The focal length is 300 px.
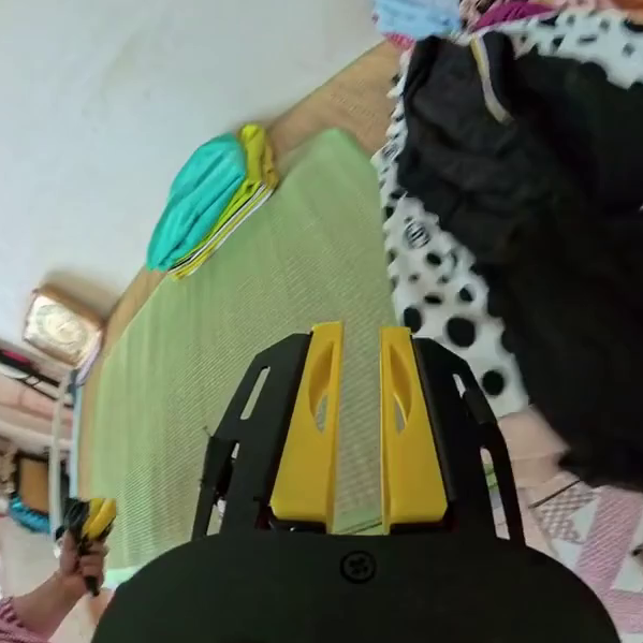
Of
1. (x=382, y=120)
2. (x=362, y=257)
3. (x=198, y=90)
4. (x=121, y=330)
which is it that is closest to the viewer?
(x=362, y=257)

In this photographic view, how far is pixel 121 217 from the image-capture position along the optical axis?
2.662 feet

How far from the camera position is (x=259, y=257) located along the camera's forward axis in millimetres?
493

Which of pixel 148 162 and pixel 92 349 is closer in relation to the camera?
pixel 148 162

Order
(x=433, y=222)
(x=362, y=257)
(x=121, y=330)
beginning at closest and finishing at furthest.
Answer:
(x=433, y=222), (x=362, y=257), (x=121, y=330)

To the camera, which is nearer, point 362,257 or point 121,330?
point 362,257

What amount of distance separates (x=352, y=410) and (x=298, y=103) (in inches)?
32.04

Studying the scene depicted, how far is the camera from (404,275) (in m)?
0.277

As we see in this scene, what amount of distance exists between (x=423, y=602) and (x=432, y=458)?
0.116 feet

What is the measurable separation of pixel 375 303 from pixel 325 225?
0.163 m

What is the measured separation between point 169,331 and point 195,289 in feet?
0.372

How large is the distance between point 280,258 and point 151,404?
1.340 feet

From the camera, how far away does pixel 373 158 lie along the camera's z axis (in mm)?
408

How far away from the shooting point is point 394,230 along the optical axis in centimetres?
31.1

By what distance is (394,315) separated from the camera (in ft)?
0.961

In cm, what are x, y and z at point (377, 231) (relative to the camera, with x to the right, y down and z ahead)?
(6.6, -11.0, 35.1)

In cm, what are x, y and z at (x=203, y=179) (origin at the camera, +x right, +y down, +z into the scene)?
(-26.2, -30.7, 59.6)

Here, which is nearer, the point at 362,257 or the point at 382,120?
the point at 362,257

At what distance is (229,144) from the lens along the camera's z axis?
65.2 centimetres

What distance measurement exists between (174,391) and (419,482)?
55.3 cm

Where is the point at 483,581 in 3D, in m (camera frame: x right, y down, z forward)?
(0.027, 0.046, 0.035)

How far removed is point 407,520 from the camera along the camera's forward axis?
2.17 inches

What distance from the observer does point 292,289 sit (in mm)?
405
